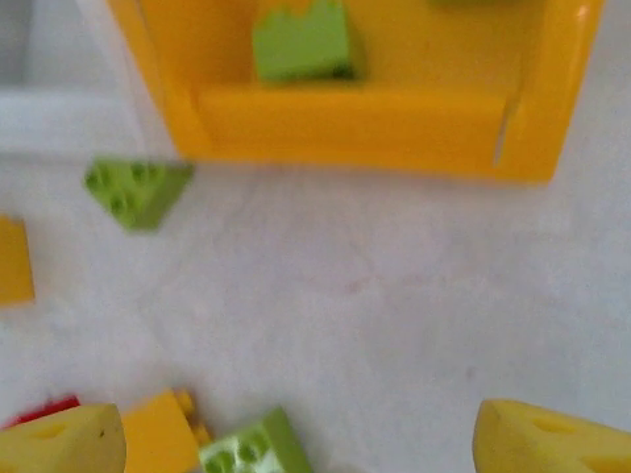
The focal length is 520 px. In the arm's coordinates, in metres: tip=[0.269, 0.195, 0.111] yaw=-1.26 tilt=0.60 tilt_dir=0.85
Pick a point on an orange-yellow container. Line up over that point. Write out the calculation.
Orange-yellow container: at (348, 128)
Spot straight below the gripper: (389, 342)
Error right in the picture ≈ -0.004 m
Error up in the picture ≈ 0.070 m
Picture right, in the arm's axes = (cos(yaw), sin(yaw)) = (cos(-1.26), sin(-1.26)) = (0.306, -0.952)
Picture up, in the arm's axes = (-sin(yaw), cos(yaw)) = (0.952, 0.306)
Move = error right × picture right + error up × picture up = -0.004 × (0.306, -0.952) + 0.070 × (0.952, 0.306) = (0.065, 0.025) m
New position = tip + move = (0.269, 0.195) + (0.065, 0.025) = (0.334, 0.220) m
Distance to move = √(0.065² + 0.025²) = 0.070 m
Already lined up (within 0.02 m)? 0.070 ≥ 0.02, so no
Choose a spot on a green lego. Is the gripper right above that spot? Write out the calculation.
Green lego: at (257, 467)
Spot straight below the gripper: (389, 342)
Error right in the picture ≈ -0.046 m
Error up in the picture ≈ -0.044 m
Picture right, in the arm's axes = (cos(yaw), sin(yaw)) = (cos(-1.26), sin(-1.26)) = (0.306, -0.952)
Picture up, in the arm's axes = (-sin(yaw), cos(yaw)) = (0.952, 0.306)
Move = error right × picture right + error up × picture up = -0.046 × (0.306, -0.952) + (-0.044) × (0.952, 0.306) = (-0.056, 0.030) m
New position = tip + move = (0.269, 0.195) + (-0.056, 0.030) = (0.213, 0.225) m
Distance to move = √((-0.056)² + 0.030²) = 0.064 m
Lined up (within 0.02 m)? 0.064 ≥ 0.02, so no
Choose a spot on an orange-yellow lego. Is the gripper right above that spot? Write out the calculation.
Orange-yellow lego: at (160, 444)
Spot straight below the gripper: (389, 342)
Error right in the picture ≈ -0.084 m
Error up in the picture ≈ -0.040 m
Picture right, in the arm's axes = (cos(yaw), sin(yaw)) = (cos(-1.26), sin(-1.26)) = (0.306, -0.952)
Picture up, in the arm's axes = (-sin(yaw), cos(yaw)) = (0.952, 0.306)
Move = error right × picture right + error up × picture up = -0.084 × (0.306, -0.952) + (-0.040) × (0.952, 0.306) = (-0.064, 0.068) m
New position = tip + move = (0.269, 0.195) + (-0.064, 0.068) = (0.205, 0.263) m
Distance to move = √((-0.064)² + 0.068²) = 0.093 m
Lined up (within 0.02 m)? 0.093 ≥ 0.02, so no
